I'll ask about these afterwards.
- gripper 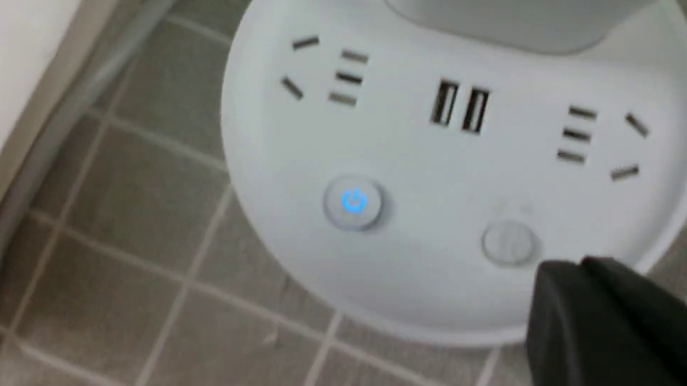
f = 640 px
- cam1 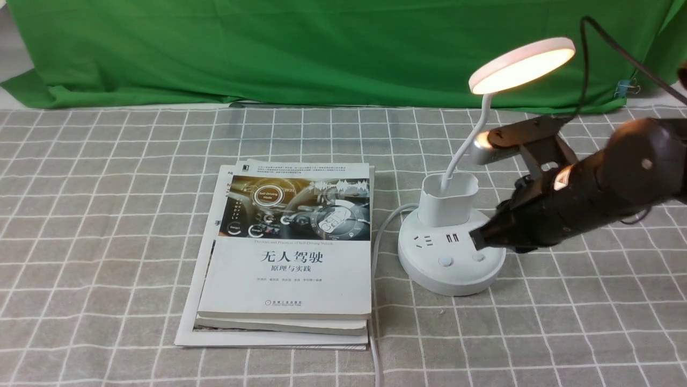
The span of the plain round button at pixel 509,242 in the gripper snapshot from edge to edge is 0.6 inches.
